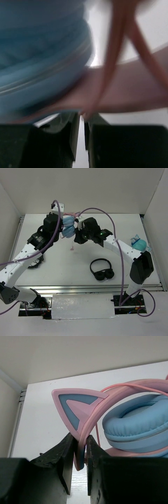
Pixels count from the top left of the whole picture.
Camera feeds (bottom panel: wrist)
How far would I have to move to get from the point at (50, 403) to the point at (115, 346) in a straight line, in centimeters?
Around 36.6 centimeters.
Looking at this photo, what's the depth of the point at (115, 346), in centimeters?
The depth is 52.4 centimeters.
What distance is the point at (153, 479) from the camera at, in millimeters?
Estimated at 31 millimeters.
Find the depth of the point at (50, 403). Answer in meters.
Roughly 0.636 meters.
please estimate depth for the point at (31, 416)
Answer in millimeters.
That's 630 millimeters.
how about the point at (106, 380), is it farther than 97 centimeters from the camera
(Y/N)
N.
